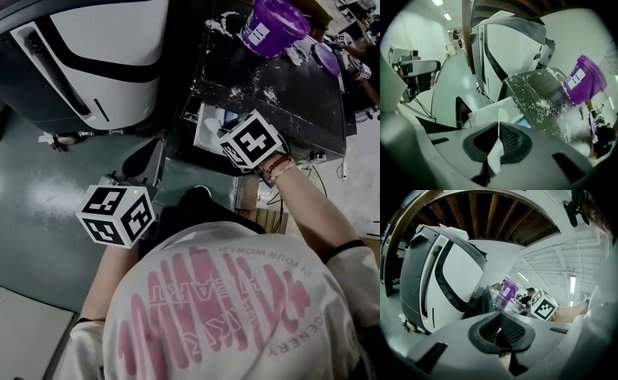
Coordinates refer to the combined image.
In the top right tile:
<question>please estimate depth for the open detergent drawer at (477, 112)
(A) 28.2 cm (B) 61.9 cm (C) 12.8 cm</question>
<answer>(C)</answer>
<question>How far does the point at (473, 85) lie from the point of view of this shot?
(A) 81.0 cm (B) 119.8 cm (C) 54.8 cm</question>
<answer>(B)</answer>
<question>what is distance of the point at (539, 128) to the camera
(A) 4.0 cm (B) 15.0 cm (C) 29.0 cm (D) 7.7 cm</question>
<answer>(D)</answer>
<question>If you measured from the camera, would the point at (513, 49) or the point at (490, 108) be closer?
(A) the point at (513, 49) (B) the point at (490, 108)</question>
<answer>(B)</answer>
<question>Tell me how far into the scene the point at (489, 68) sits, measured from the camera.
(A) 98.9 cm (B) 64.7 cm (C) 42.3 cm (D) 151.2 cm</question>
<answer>(C)</answer>
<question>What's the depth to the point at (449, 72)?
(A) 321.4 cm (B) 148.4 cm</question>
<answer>(B)</answer>
